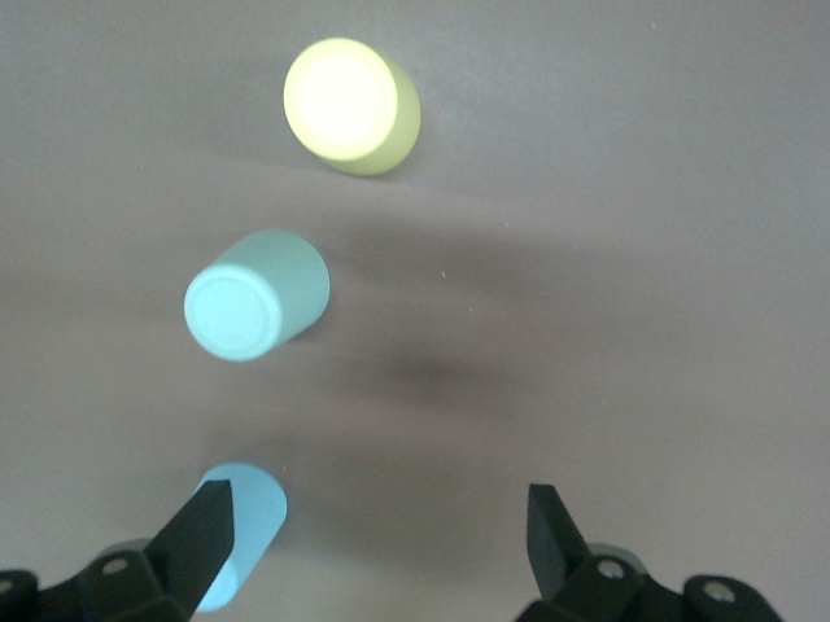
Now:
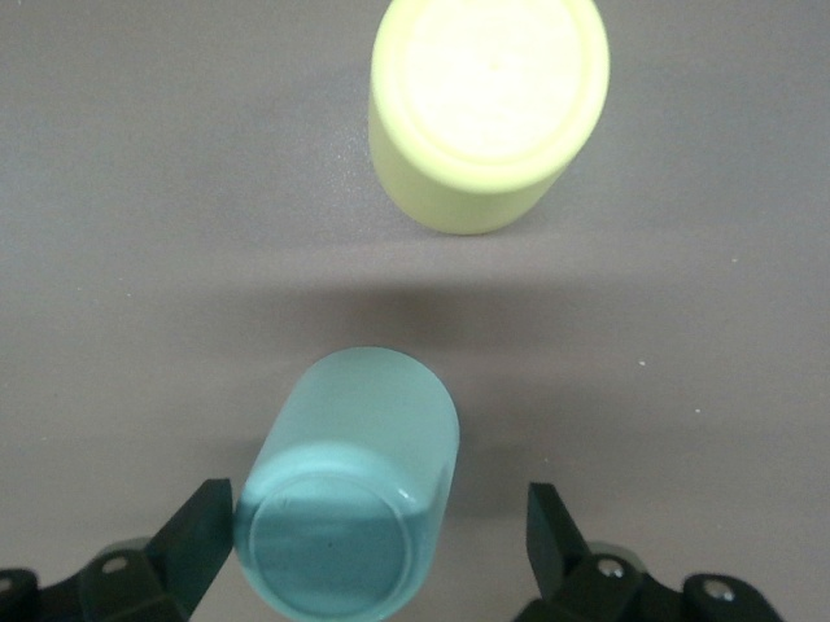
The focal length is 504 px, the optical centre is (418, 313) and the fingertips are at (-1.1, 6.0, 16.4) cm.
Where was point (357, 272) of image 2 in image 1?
[286, 182]
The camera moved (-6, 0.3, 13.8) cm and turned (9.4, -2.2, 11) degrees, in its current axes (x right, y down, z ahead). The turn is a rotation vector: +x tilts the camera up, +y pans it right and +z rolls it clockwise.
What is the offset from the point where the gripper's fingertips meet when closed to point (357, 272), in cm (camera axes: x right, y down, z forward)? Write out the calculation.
In image 1: (286, 182)
Lens distortion: small
Without the rotation = (286, 182) rotated by (-9.4, 2.2, -11) degrees = (295, 292)
Parallax in x = 295 - 357 = -62 px
Pixels from centre = 295 - 418 = -123 px
Depth = (focal length * move right - pixels from centre * move ahead) / parallax = (504 * (-6) - (-123) * 13.8) / (-62) = (-3024 - (-1697.4)) / (-62) = -1326.6 / (-62) = 21.4 cm
Right of the camera = (x - centre x) * depth / focal length = (357 - 418) * 21.4 / 504 = -2.6 cm
Down from the camera = (y - centre y) * depth / focal length = (272 - 313) * 21.4 / 504 = -1.7 cm
Offset = (right, down, depth) - fingertips = (-2.6, -1.7, 21.4) - (-1.1, 6.0, 16.4) = (-1.5, -7.7, 5.0) cm
Would the fingertips close on that exact spot? no
